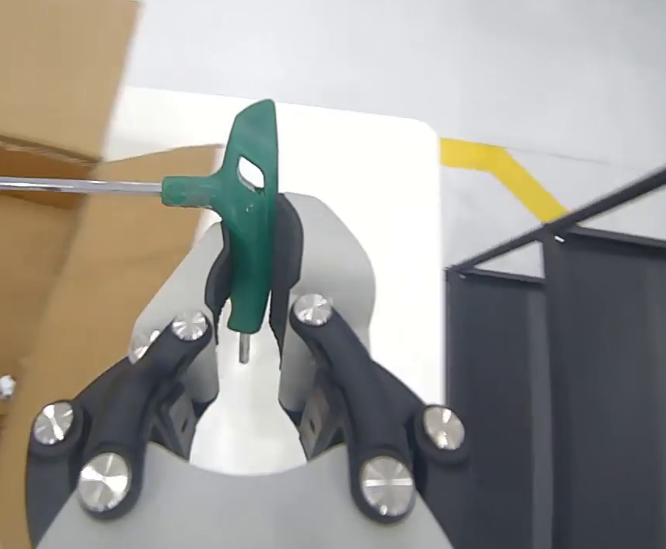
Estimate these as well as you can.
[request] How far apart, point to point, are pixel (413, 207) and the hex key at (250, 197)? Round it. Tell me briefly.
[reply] Pixel (413, 207) and the hex key at (250, 197) are 36 cm apart.
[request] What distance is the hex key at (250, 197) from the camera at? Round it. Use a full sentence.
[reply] Judging by eye, the hex key at (250, 197) is 12 cm from the camera.
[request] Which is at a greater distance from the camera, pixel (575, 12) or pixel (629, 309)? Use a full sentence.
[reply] Checking pixel (575, 12) against pixel (629, 309), the farther from the camera turns out to be pixel (575, 12).
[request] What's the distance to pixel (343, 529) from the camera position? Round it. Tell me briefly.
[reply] The depth of pixel (343, 529) is 6 cm.
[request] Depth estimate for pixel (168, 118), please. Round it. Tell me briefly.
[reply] The depth of pixel (168, 118) is 42 cm.
